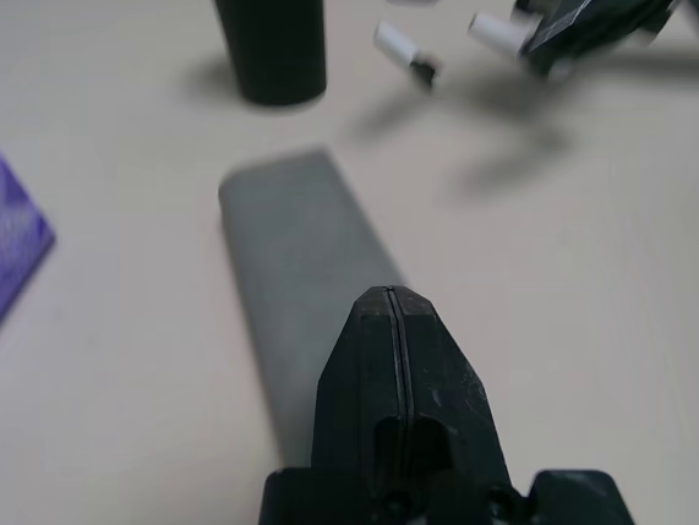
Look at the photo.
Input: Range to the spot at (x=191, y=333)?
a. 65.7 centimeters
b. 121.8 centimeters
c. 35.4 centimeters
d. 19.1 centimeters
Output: d
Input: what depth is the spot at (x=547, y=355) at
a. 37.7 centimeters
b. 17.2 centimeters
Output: b
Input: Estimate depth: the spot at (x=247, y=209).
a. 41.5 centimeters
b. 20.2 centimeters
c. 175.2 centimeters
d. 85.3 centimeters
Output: b
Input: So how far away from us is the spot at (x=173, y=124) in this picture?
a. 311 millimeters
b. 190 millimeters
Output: a
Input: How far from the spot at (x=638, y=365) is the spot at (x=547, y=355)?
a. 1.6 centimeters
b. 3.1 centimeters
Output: b
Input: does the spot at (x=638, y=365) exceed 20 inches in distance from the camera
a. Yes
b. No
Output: b
